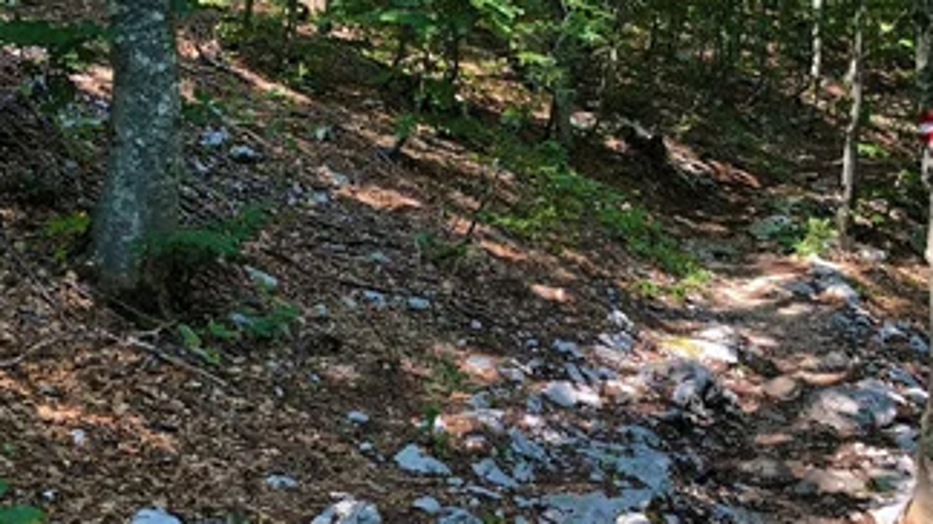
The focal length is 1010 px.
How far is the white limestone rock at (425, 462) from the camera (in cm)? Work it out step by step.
Opposite edges: (400, 448), (448, 475)
Physical size ≈ 35.5 cm
Size in pixels = √((448 − 400)² + (475 − 448)²) = 55 px
Distance = focal length × physical size ÷ size in pixels = 1010 × 35.5 ÷ 55 = 651.9 cm
